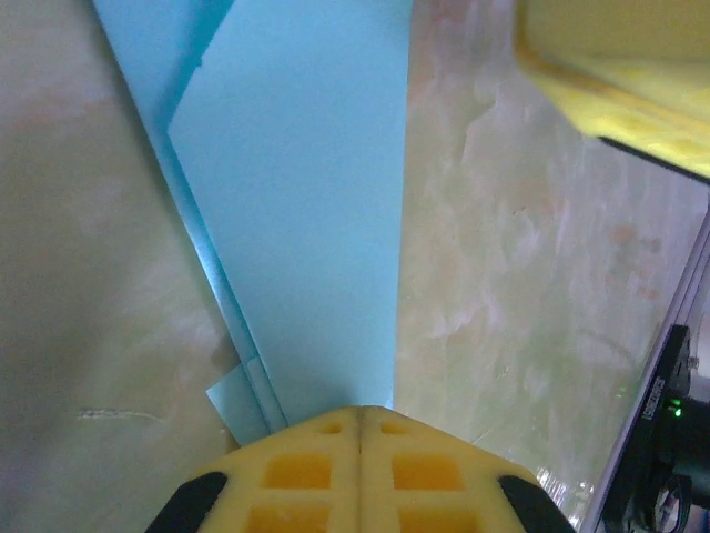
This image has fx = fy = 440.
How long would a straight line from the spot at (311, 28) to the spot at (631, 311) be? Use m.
0.276 metres.
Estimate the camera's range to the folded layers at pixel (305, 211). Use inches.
3.0 inches.
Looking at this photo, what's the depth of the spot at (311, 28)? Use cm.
7.3 centimetres.
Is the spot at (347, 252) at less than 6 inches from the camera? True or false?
True.
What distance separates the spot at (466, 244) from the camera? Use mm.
128 millimetres.
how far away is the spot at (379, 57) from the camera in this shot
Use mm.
86 millimetres.
